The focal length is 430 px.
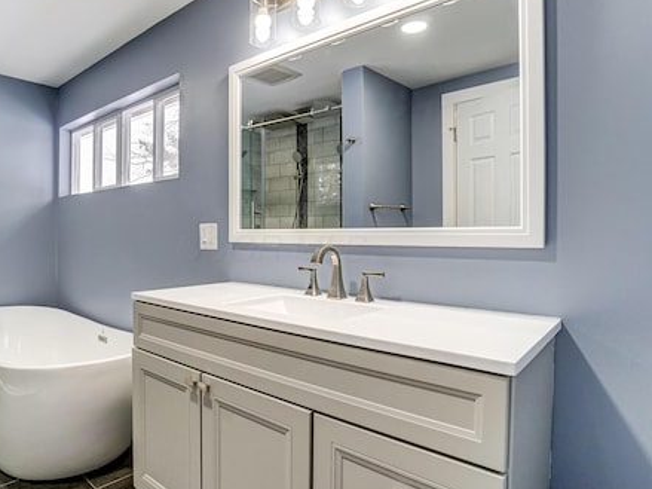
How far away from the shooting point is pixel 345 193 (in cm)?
164

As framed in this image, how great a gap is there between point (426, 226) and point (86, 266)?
257 centimetres

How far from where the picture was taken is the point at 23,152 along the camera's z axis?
3079 millimetres

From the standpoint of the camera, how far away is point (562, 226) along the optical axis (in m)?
1.24

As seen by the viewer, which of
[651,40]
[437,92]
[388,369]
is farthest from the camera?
[437,92]

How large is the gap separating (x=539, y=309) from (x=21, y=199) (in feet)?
11.4

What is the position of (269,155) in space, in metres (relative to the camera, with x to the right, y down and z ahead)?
(-0.25, -0.39, 1.87)

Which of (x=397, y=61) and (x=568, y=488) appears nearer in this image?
(x=568, y=488)

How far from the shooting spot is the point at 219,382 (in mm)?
1246

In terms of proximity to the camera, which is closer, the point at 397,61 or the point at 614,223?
the point at 614,223

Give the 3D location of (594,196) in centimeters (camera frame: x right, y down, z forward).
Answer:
(67, -12, 119)

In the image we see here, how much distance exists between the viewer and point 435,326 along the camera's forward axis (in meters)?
1.11

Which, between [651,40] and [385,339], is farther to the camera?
[651,40]

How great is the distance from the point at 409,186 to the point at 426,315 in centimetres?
45

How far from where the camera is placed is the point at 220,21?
2031 millimetres

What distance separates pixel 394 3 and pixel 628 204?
922mm

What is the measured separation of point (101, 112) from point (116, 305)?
1375 mm

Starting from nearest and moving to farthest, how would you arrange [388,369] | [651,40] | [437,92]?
[388,369]
[651,40]
[437,92]

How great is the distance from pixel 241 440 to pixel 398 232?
821 millimetres

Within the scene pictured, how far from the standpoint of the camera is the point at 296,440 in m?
1.07

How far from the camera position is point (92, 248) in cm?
290

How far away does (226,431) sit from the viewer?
1.23m

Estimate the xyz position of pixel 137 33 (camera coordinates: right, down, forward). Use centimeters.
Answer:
(-113, -126, 246)
